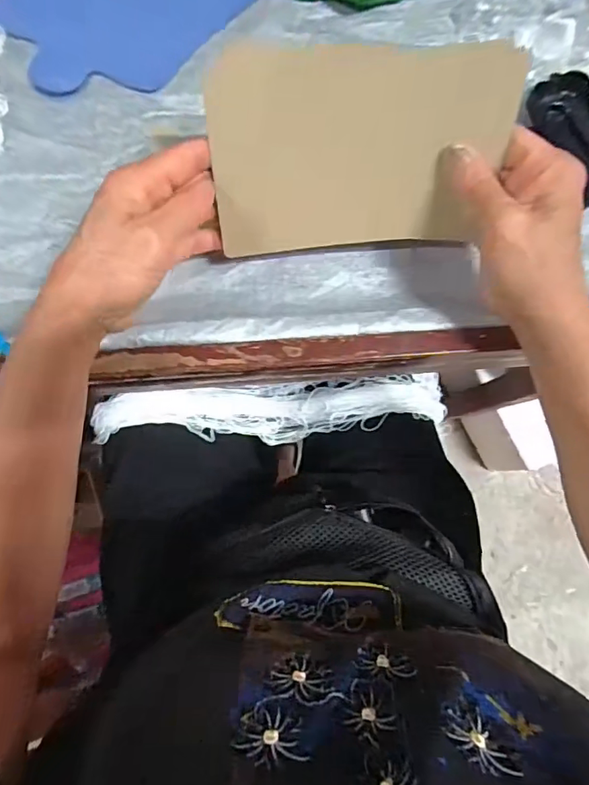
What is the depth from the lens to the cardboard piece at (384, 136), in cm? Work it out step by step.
Edge pixels: (203, 105), (522, 102)
True size across the line of sight: about 21.3 cm
Apparent size = sqrt((522 - 203)^2 + (105 - 102)^2) = 319 px
Focal length: about 490 px
Depth = focal length * true size / apparent size = 490 * 21.3 / 319 = 32.7 cm
